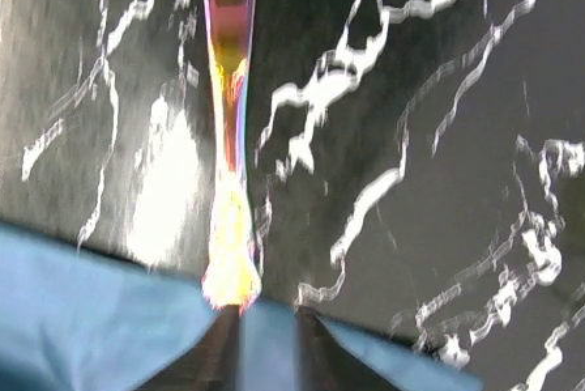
Query: Distance of the iridescent utensil from the gripper fingertips?
(A) 0.041 m
(B) 0.084 m
Result: (B)
